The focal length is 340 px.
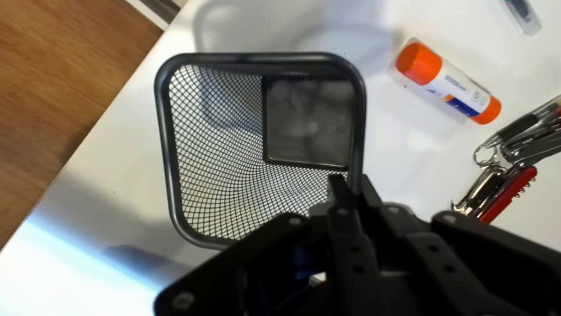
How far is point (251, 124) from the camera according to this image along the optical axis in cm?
25.9

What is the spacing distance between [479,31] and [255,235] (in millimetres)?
285

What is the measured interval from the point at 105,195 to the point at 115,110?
0.085 m

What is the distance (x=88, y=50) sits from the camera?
956 millimetres

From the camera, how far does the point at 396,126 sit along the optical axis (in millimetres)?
318

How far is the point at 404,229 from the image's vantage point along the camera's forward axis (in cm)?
11.3

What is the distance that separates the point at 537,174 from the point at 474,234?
34.4cm

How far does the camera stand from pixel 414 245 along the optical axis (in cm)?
9.8

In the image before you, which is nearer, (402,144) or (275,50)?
(275,50)

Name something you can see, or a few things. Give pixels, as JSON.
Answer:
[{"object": "grey mesh basket", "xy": [220, 178]}]

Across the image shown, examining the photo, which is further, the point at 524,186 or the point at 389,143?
the point at 524,186

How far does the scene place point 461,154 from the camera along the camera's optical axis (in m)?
0.344

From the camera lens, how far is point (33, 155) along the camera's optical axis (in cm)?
107.0

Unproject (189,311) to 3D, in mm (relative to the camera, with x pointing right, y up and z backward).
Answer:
(-22, -37, -82)

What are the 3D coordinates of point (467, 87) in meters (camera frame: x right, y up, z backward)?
(0.157, 0.059, -0.282)

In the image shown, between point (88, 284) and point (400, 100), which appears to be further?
point (88, 284)

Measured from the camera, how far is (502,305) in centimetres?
7.3

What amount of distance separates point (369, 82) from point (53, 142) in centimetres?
109.2
